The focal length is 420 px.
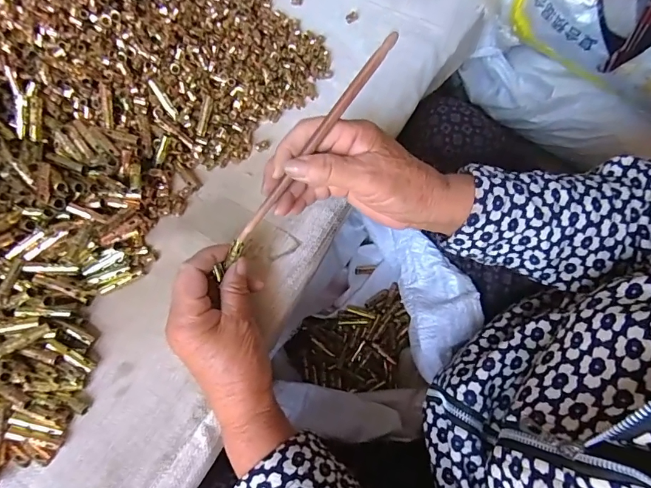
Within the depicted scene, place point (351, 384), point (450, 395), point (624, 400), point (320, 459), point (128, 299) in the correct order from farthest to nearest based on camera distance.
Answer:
point (351, 384), point (128, 299), point (450, 395), point (320, 459), point (624, 400)

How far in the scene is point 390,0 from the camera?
0.49 meters

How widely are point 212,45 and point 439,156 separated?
0.26m

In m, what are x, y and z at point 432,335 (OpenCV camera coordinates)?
(0.113, 0.096, 0.444)

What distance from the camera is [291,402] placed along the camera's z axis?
0.46 metres

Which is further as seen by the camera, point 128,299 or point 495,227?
point 128,299

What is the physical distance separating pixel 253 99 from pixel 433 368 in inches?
13.12

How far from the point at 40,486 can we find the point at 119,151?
275 millimetres

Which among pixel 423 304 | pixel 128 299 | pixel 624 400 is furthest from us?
pixel 423 304

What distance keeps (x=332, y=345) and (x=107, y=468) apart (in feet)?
1.05

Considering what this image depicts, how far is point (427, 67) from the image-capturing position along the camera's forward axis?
1.522 feet

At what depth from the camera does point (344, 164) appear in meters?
0.29

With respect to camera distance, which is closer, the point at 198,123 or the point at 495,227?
the point at 495,227

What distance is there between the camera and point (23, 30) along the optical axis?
37.8 centimetres

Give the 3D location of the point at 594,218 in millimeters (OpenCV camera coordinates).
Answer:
(203, -19, 316)

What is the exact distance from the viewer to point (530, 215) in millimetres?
315

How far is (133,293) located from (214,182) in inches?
5.00

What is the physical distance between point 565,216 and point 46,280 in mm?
415

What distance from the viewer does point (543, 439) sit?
0.23 meters

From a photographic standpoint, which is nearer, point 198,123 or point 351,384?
point 198,123

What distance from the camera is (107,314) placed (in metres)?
0.37

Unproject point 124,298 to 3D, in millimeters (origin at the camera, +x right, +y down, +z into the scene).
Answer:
(-177, 48, 377)

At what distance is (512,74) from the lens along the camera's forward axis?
1.957 feet
